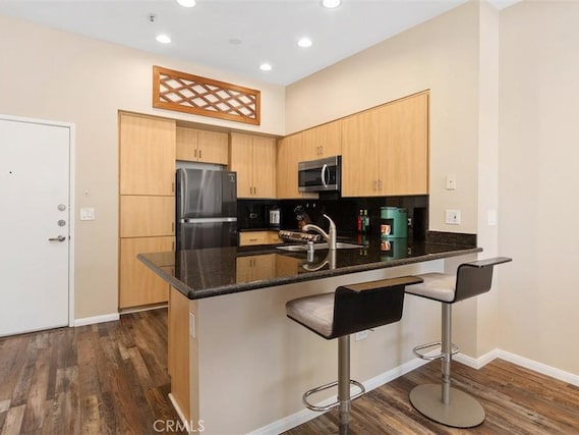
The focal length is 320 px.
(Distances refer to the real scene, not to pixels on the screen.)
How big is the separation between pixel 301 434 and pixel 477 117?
2.49 m

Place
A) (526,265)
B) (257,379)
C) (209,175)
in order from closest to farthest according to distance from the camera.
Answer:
1. (257,379)
2. (526,265)
3. (209,175)

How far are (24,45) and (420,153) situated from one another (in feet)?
12.2

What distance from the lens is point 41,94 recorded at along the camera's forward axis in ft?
9.94

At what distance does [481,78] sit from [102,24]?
3343 millimetres

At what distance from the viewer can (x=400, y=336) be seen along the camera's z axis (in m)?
2.40

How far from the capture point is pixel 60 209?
3147mm

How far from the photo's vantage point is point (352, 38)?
3.18 m

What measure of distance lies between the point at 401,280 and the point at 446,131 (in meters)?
1.77

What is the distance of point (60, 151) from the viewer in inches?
123

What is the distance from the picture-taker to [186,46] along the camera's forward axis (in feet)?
11.1

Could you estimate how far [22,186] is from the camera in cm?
299

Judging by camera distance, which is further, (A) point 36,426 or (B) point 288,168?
(B) point 288,168

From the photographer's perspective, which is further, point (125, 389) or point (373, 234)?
point (373, 234)

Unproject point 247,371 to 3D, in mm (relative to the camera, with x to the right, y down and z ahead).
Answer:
(-213, 783, 1650)

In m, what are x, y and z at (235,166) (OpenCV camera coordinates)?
(-0.74, -0.70, 4.42)

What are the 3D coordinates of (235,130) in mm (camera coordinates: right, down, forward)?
(-725, -1162, 4348)

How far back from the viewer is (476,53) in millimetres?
2506

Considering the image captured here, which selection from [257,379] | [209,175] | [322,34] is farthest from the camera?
[209,175]

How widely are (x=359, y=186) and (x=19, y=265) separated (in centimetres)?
338

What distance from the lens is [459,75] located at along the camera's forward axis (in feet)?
8.58

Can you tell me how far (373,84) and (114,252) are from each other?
10.6 ft

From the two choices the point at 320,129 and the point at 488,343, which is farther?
the point at 320,129
